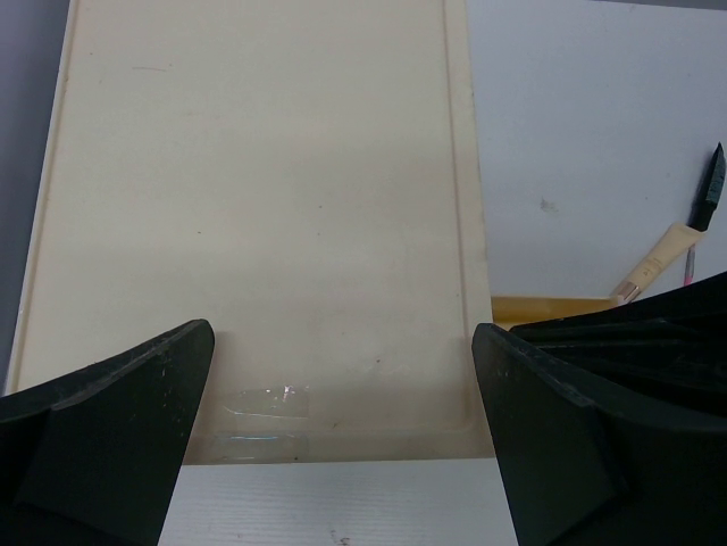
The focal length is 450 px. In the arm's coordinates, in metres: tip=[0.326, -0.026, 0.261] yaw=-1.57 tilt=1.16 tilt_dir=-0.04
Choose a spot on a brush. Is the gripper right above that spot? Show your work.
Brush: pixel (690, 263)
Going straight down, the gripper lands at: (341, 335)
Error right in the picture: about 0.350 m
Error up in the picture: about 0.110 m
Picture right, in the arm's axes = (cos(yaw), sin(yaw)) = (cos(-1.57), sin(-1.57)) = (0.001, -1.000)
Picture up, in the arm's axes = (-sin(yaw), cos(yaw)) = (1.000, 0.001)
Move = error right * picture right + error up * picture up = 0.350 * (0.001, -1.000) + 0.110 * (1.000, 0.001) = (0.110, -0.350) m
Target = tip + move = (0.326, -0.026) + (0.110, -0.350) = (0.436, -0.376) m
Distance to move = sqrt(0.110^2 + (-0.350)^2) = 0.367 m
Lined up (within 0.02 m)? 0.367 >= 0.02, so no
